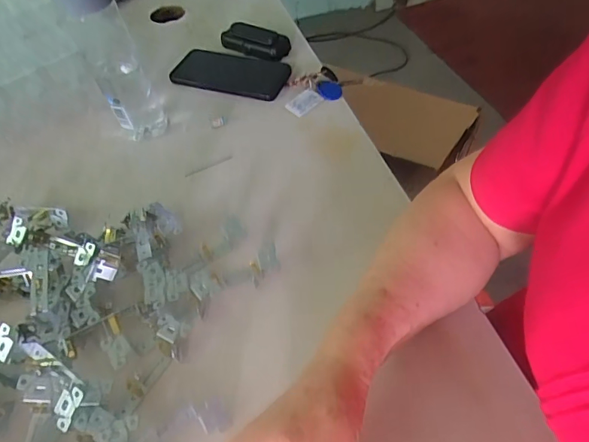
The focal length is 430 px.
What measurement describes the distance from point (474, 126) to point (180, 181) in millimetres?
810

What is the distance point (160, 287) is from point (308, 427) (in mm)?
221

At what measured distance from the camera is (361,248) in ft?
1.445

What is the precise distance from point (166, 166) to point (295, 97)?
0.195 meters

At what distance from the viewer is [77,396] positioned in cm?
33.3

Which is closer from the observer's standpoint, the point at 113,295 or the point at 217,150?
the point at 113,295

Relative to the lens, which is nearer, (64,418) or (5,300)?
(64,418)

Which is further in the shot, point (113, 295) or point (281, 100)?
point (281, 100)

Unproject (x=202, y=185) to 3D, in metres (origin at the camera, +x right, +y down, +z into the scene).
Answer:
(-0.107, -0.041, 0.523)

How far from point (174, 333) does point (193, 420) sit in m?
0.074

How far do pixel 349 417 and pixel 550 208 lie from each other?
19.1cm

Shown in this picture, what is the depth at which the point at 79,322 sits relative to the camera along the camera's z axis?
40.4cm

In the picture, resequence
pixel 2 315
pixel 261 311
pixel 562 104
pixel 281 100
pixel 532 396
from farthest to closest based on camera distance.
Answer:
pixel 281 100
pixel 2 315
pixel 261 311
pixel 532 396
pixel 562 104

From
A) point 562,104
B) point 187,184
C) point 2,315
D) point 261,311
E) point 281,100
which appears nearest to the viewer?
point 562,104

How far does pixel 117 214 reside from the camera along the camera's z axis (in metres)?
0.508

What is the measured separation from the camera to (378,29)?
2532 millimetres

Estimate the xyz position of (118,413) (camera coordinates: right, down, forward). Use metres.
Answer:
(-0.144, 0.160, 0.371)

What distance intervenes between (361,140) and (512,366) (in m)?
0.312

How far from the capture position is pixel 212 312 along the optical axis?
41.9cm

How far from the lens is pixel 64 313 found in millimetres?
411

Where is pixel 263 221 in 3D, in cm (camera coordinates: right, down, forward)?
(-3.2, 0.1, 47.2)

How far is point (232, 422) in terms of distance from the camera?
13.83 inches

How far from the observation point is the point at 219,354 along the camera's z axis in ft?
1.278
